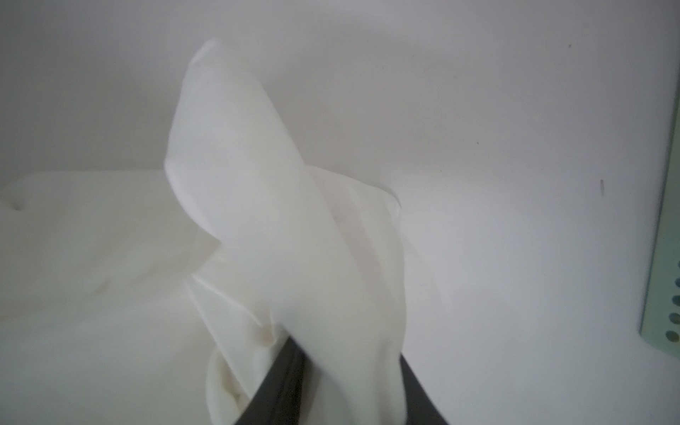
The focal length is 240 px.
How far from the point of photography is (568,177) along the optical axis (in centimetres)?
22.9

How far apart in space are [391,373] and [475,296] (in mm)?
196

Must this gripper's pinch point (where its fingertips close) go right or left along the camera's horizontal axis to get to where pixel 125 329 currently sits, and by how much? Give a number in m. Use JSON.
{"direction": "left", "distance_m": 0.188}

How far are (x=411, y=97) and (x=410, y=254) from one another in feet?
0.449

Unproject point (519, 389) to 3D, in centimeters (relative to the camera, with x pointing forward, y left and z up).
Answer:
(23.1, -17.7, -16.4)

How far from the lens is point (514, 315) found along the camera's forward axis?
0.228 m

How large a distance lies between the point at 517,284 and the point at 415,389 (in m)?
0.223

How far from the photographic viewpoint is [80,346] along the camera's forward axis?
212 mm

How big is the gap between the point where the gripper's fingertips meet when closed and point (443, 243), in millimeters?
165

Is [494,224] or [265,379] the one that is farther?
[494,224]

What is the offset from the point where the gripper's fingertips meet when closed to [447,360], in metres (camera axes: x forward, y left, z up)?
(0.131, -0.105, -0.083)

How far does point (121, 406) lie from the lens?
21.3cm

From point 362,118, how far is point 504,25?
0.162 m

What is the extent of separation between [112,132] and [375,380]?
281 mm

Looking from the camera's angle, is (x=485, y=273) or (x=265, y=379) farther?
(x=485, y=273)

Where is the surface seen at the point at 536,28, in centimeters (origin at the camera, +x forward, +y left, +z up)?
(23.0, -19.3, 16.3)

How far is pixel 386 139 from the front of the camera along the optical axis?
0.223 m

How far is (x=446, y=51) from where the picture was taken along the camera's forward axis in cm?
22.6

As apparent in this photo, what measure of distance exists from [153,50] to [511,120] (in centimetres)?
33.9

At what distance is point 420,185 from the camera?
0.733 feet

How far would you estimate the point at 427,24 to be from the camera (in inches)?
8.90

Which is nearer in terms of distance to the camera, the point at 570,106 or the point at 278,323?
the point at 278,323

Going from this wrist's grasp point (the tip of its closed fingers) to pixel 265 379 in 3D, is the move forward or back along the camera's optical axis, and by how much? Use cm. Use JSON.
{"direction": "back", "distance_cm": 2.6}

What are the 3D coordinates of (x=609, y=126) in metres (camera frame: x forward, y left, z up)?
(0.231, -0.265, 0.075)

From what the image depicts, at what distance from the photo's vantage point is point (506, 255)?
22.7 centimetres
